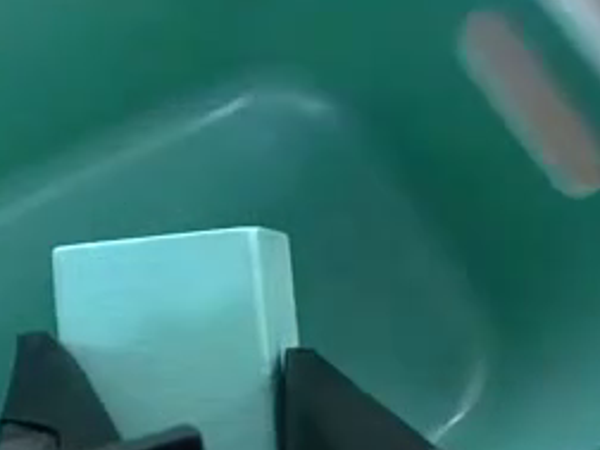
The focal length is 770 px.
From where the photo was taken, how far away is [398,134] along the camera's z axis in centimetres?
21.6

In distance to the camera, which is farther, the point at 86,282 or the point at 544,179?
the point at 544,179

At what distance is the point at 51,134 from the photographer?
196 millimetres

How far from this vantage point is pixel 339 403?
8.8 cm

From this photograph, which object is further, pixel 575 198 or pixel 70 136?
pixel 70 136

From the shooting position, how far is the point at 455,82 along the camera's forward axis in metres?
0.193

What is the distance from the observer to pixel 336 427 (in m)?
0.082

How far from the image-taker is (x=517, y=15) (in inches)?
6.72

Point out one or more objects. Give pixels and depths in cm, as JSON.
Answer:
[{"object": "light teal block", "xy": [184, 358], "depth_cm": 10.1}]

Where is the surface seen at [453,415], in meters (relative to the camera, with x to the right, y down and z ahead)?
(0.040, 0.051, 0.209)

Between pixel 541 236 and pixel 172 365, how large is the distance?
11.6 cm

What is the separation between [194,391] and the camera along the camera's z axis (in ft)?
0.330

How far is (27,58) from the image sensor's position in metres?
0.171

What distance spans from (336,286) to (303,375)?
4.75 inches

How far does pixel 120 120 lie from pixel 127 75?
0.053 feet

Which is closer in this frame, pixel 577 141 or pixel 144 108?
pixel 577 141

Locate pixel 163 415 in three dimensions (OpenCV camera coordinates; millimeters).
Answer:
(-18, 25, 100)

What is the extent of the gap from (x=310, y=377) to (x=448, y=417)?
4.91 inches
